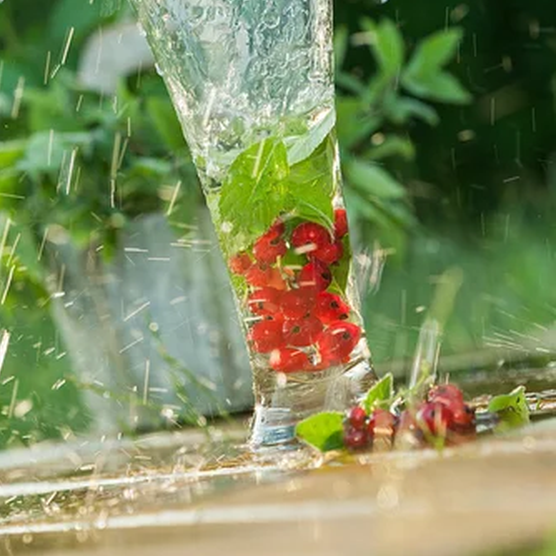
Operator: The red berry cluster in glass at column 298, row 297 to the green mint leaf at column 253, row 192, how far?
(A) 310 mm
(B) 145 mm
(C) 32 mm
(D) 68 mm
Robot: C
